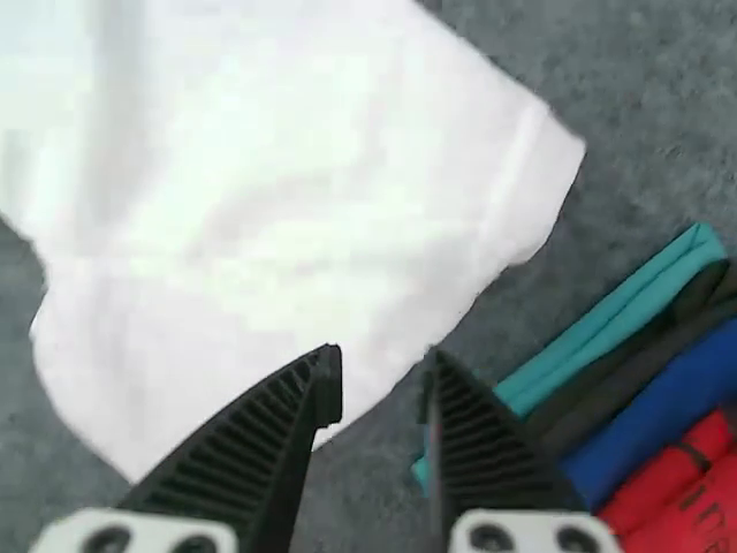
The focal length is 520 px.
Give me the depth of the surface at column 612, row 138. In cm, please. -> 23.2 cm.
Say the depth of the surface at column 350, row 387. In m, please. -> 0.230 m.
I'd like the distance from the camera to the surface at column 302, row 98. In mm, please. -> 207 mm.
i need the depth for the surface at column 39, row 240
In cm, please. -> 19.8 cm.
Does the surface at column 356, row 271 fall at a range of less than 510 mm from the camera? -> Yes.
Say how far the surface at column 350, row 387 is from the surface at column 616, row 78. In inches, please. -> 7.0 in.
